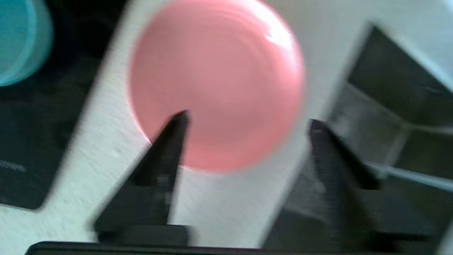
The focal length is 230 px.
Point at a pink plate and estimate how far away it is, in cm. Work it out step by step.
Location: (217, 68)
Edge pixels: (130, 86), (302, 86)
Span in the image = 302 - 130 = 172 px
Physical span ≈ 20.5 cm
Distance from the camera = focal length * physical span / span in the image = 230 * 20.5 / 172 = 27.4 cm
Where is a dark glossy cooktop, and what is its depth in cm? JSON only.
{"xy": [41, 102], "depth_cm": 21.8}
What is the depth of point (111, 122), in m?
0.24
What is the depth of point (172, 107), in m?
0.26
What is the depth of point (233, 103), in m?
0.28
